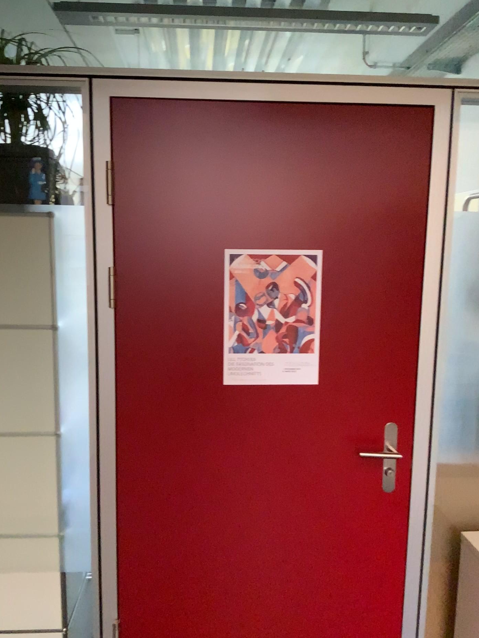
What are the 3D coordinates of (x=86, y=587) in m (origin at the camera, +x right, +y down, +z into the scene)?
(-0.52, 0.91, 1.87)

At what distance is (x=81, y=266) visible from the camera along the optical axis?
5.38ft

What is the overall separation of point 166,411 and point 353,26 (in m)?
2.02

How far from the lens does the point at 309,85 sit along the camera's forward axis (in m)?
1.59

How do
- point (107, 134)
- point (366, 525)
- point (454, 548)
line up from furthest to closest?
point (454, 548), point (366, 525), point (107, 134)

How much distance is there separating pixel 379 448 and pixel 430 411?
24cm

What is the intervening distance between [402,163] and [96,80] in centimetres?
93

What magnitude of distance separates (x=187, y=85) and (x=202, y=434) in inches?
40.8

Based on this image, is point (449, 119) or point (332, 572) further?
point (332, 572)

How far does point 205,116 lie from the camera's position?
1.59 meters

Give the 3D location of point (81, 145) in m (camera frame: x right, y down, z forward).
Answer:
(-0.46, -0.50, 1.59)

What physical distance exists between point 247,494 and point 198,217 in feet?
2.90

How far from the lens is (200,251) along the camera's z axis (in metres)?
1.64

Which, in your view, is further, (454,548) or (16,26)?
(16,26)

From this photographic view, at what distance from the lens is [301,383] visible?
1.72 m

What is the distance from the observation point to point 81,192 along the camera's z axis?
1.62m

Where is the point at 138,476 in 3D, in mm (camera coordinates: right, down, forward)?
(-316, 492, 1721)

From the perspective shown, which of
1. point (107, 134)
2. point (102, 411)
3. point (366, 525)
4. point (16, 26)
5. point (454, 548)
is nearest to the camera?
point (107, 134)

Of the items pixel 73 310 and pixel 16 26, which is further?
pixel 16 26

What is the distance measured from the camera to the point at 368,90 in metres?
1.62

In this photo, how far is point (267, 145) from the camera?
161 cm

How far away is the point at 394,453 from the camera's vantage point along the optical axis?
1782mm

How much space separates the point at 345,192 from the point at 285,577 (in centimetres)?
125
